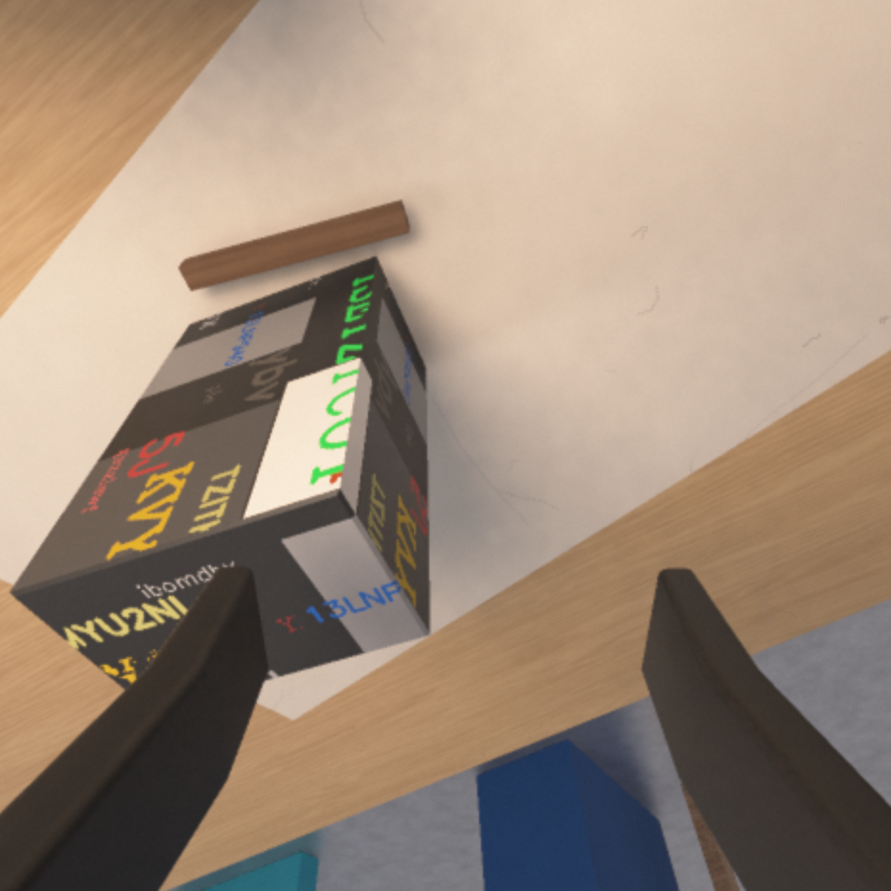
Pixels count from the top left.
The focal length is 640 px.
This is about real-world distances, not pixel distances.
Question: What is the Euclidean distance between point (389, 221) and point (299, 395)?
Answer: 3.0 inches.

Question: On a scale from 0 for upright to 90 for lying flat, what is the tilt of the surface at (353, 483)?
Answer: 0°.

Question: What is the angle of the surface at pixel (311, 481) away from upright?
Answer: 0°.

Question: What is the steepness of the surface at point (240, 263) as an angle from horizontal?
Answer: 1°.

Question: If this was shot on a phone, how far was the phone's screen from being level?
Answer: 36°.

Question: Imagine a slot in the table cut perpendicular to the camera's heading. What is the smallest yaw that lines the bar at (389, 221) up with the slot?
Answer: 15°.

